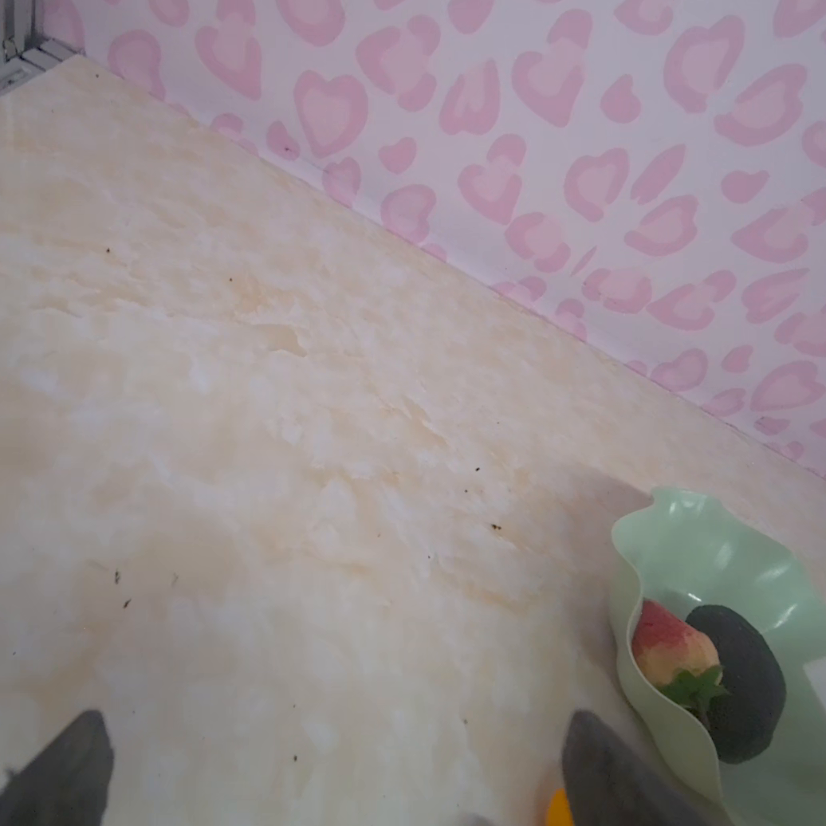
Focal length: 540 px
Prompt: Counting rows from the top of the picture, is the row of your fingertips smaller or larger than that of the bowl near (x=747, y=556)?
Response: The row number is larger for the fingertips.

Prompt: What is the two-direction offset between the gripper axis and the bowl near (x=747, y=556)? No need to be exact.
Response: Shift 12 inches right and 7 inches down.

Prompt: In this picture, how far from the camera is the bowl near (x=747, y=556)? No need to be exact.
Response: Maybe 16 inches.

